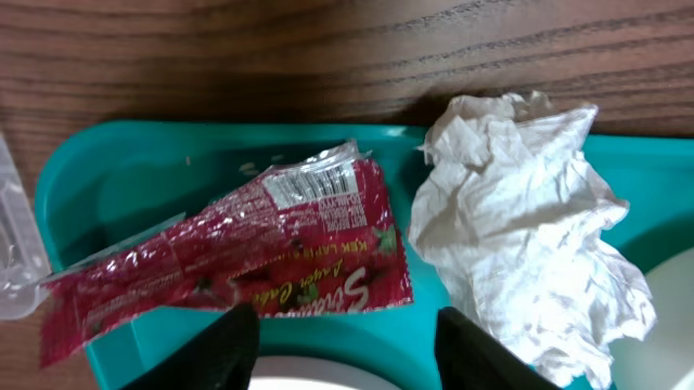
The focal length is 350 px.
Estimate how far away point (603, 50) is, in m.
0.120
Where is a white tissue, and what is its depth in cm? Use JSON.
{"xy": [516, 205], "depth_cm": 10.0}
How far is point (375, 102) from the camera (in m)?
0.131
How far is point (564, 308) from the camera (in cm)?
10.8
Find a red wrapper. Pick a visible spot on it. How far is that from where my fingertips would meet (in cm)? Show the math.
Where the fingertips would meet: pixel (345, 320), depth ≈ 9.5 cm
Red wrapper: pixel (290, 248), depth ≈ 13.8 cm
Forward = object depth − fingertip depth = 13.8 − 9.5 = 4.3 cm
Right of the fingertips ≈ -2.2 cm
Down from the fingertips ≈ -1.3 cm
Total distance = √(forward² + right² + down²) = √(4.3² + (-2.2)² + (-1.3)²) = 5.0 cm
